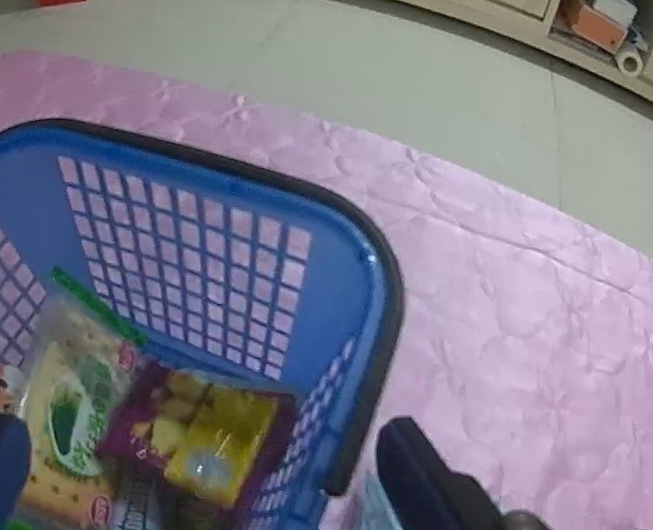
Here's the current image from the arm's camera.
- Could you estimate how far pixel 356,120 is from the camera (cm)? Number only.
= 104.4
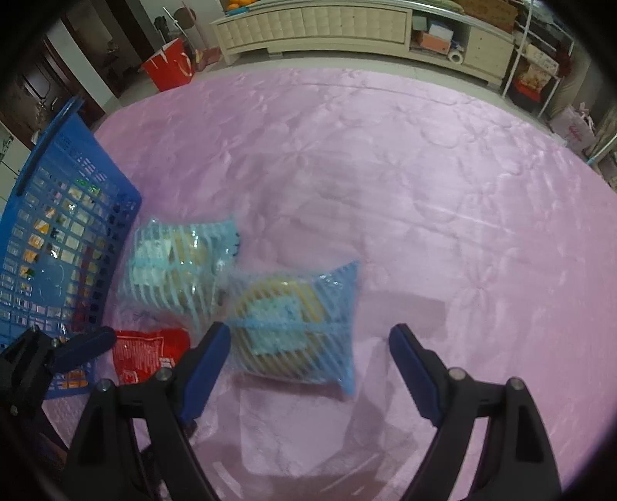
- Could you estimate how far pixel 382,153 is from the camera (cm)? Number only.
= 15.5
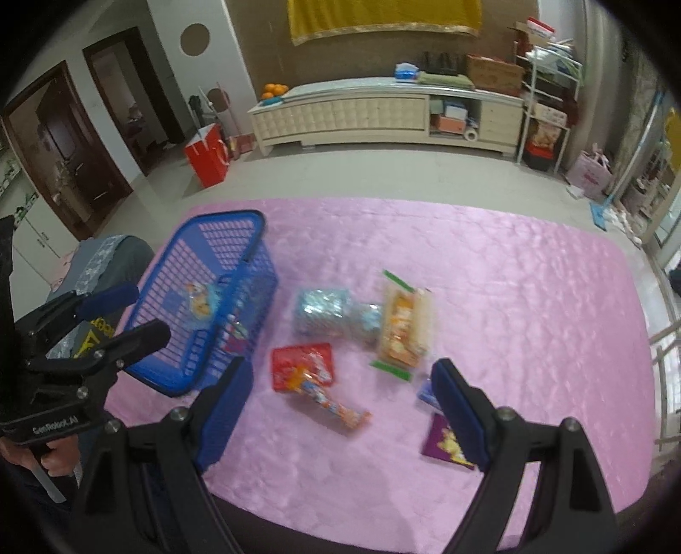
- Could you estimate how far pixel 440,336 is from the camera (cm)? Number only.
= 32.4
